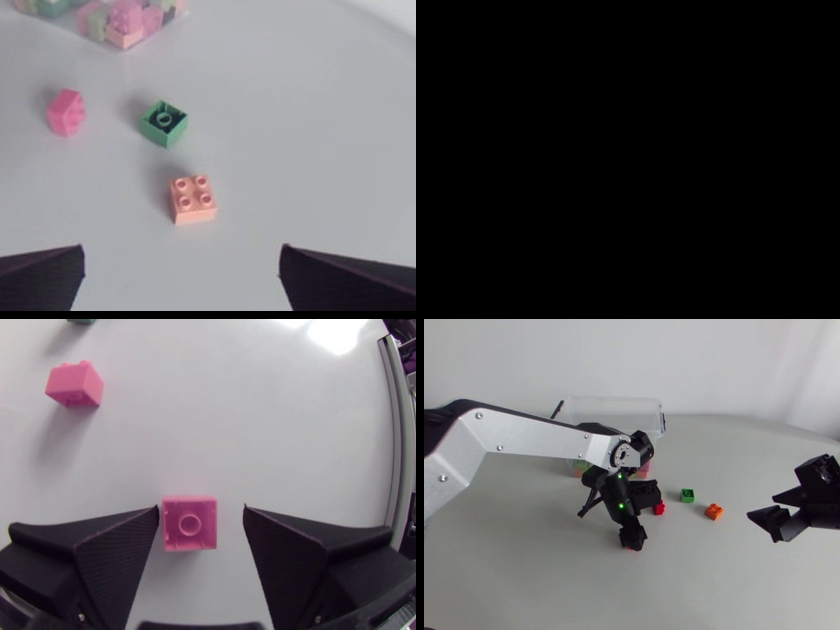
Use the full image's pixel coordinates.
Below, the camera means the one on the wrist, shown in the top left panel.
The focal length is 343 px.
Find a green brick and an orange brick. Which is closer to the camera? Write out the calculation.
Green brick: pixel (162, 122), depth ≈ 30.7 cm
Orange brick: pixel (194, 198), depth ≈ 26.0 cm
Compare the depths: 26.0 < 30.7
Closer: orange brick
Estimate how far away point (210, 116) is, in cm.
33.5
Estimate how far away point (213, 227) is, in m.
0.267
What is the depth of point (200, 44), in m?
0.404
